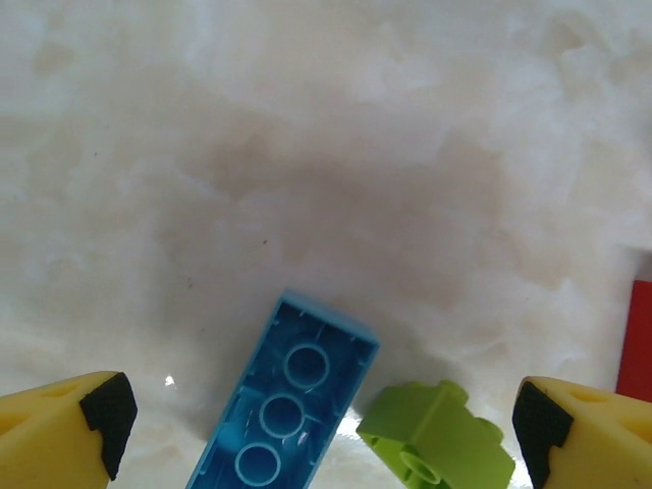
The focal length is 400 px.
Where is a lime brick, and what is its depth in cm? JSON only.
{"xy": [438, 440], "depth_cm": 10.5}
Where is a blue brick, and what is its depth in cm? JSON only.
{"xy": [281, 412], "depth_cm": 12.0}
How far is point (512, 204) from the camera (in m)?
0.135
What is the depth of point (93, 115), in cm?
13.1
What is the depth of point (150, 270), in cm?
13.3
